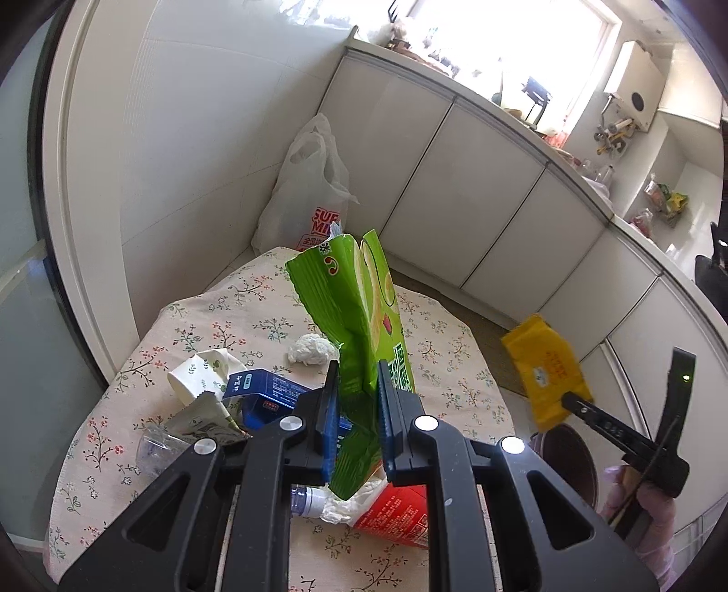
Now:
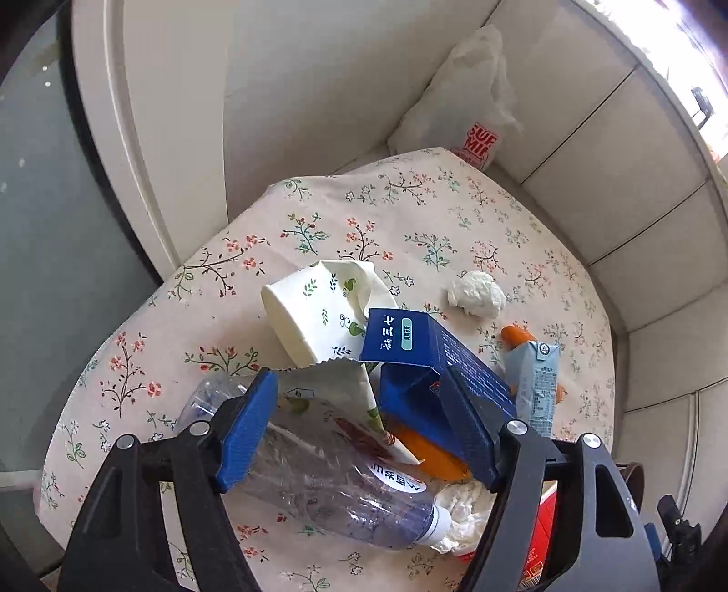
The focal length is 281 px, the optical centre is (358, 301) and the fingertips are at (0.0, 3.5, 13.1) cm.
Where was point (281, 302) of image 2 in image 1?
[179, 380]
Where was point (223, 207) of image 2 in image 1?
[135, 330]
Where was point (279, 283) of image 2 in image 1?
[175, 369]
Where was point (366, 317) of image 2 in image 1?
[228, 380]
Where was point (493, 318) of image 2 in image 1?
[325, 361]
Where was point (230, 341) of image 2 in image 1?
[157, 412]
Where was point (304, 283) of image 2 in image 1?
[188, 367]
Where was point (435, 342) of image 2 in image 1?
[265, 382]
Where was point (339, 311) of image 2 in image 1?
[212, 380]
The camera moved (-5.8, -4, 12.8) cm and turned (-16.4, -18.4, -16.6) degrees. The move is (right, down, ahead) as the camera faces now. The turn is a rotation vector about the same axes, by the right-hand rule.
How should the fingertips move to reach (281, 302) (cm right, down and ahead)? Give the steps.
Same point in image 1: (179, 380)
Lens distortion: too large to triangulate
Depth ≈ 15.6 cm
Right of the camera = (x - centre x) · depth / focal length = (281 - 358) · 15.6 / 281 = -4.3 cm
Down from the camera = (y - centre y) · depth / focal length = (302 - 301) · 15.6 / 281 = 0.1 cm
From the fingertips = (right, down, depth) - fingertips = (-4.3, 0.1, 15.6) - (0.0, 3.5, 13.1) = (-4.3, -3.4, 2.5) cm
Would closing now pinch that exact spot? no
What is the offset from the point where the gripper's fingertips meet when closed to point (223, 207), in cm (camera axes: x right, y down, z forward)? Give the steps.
Same point in image 1: (135, 330)
Lens distortion: too large to triangulate
Depth ≈ 20.7 cm
Right of the camera ≈ -11.3 cm
Down from the camera ≈ -7.8 cm
From the fingertips = (right, down, depth) - fingertips = (-11.3, -7.8, 20.7) - (0.0, 3.5, 13.1) = (-11.3, -11.3, 7.6) cm
Would closing now pinch that exact spot? no
